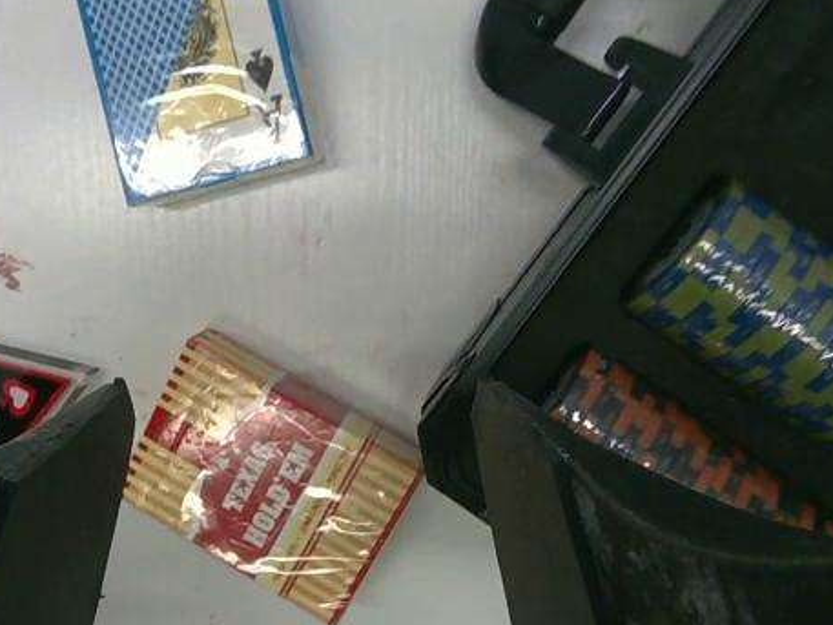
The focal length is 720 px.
Input: The triangular marker at <0, 387>, relative to the gripper: left side or right side?
Output: left
Input: If the gripper moves 7 inches in the direction it points, is it still short of the triangular marker at <0, 387>, or not? (Y/N)
Output: N
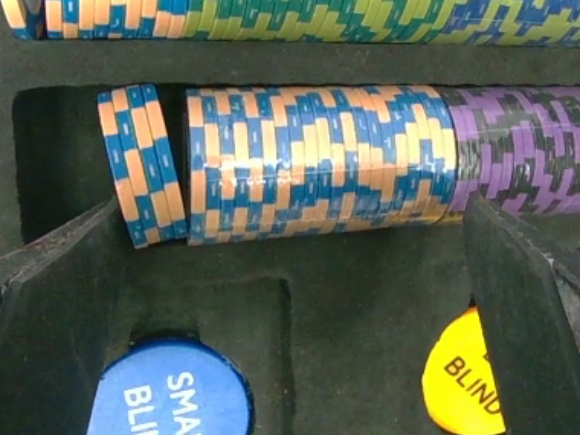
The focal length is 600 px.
Input: The blue chip at <170, 428>, relative to the gripper: left side or right side?
Output: left
